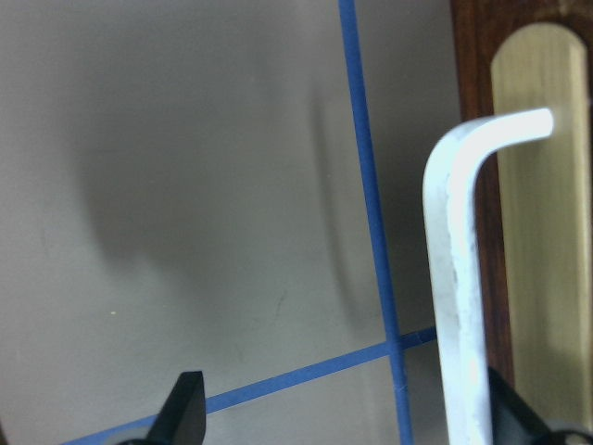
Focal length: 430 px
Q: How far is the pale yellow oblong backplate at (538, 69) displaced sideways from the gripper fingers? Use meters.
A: Roughly 0.057 meters right.
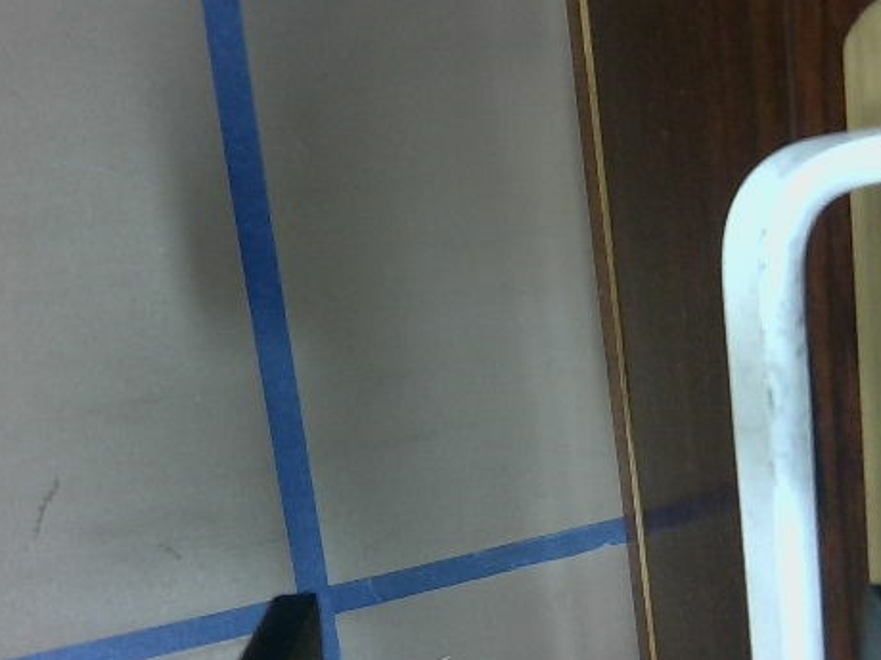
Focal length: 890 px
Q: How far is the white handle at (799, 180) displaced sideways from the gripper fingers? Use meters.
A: Roughly 0.031 meters right.
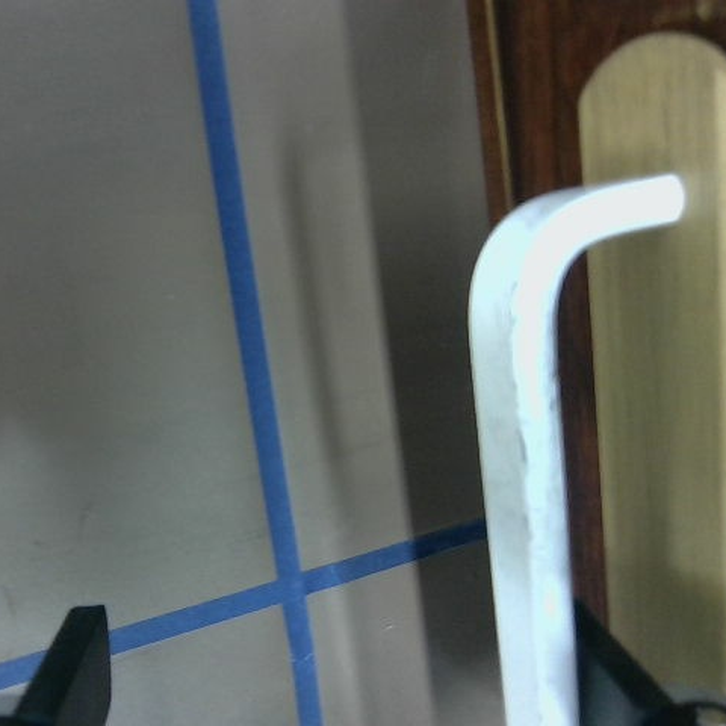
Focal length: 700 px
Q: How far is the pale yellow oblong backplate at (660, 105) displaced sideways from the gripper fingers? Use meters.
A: Roughly 0.065 meters right.
